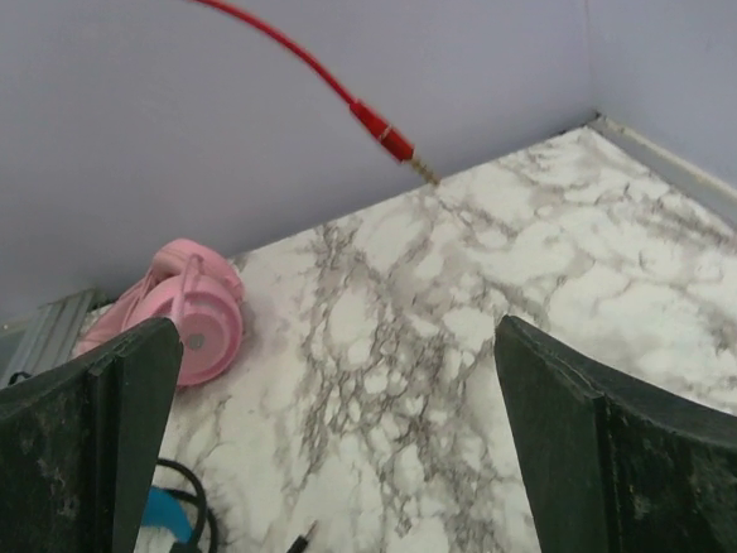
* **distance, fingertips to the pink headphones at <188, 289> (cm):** 38.6
